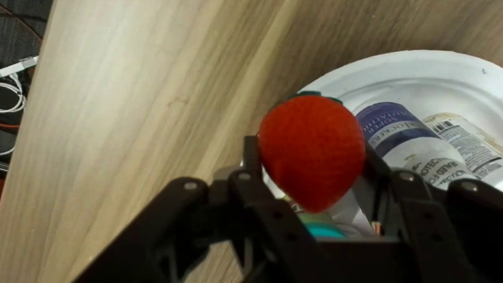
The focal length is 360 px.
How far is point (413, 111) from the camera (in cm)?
23.7
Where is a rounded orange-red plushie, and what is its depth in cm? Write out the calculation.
Position in the image: (310, 138)
Edge pixels: (276, 183), (348, 111)
Span in pixels = sqrt((348 - 276)**2 + (183 - 111)**2) = 102 px
True span ~ 4.2 cm
Depth = focal length * true span / span in pixels = 360 * 4.2 / 102 = 14.8 cm
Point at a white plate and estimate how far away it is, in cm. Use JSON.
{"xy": [440, 81], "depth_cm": 21.4}
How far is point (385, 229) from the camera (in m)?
0.125
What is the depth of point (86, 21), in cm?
21.2
